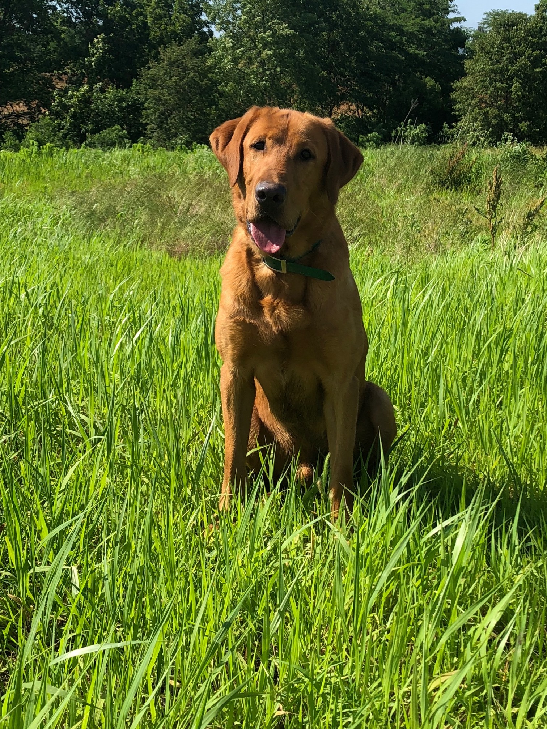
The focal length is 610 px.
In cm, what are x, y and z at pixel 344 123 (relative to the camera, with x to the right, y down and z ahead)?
(401, -1360, 3428)

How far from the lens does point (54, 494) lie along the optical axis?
6.02ft

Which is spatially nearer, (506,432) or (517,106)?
(506,432)

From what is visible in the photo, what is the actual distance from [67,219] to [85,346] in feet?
15.9

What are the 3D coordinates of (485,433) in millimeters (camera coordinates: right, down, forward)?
(851, 277, 2441)

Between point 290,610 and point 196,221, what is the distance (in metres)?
6.07

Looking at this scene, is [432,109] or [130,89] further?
[432,109]

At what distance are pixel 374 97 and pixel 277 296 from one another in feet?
132

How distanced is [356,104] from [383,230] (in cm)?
3398

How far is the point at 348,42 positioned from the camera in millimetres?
38688

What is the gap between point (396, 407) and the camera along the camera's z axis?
9.75ft

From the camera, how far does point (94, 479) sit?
179 cm

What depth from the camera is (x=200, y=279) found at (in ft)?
14.9

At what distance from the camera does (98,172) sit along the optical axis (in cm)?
1148

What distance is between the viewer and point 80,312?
334 centimetres

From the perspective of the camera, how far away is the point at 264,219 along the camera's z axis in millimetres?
2195

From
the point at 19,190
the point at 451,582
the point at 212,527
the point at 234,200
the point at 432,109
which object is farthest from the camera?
the point at 432,109

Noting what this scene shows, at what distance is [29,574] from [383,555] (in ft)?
2.95

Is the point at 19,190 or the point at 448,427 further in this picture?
the point at 19,190

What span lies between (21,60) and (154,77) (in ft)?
27.7

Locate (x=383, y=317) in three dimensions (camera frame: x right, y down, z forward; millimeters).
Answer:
(629, -270, 3469)

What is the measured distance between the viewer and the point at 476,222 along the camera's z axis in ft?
24.5

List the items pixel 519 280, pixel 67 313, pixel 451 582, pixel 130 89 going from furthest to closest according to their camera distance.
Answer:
pixel 130 89, pixel 519 280, pixel 67 313, pixel 451 582
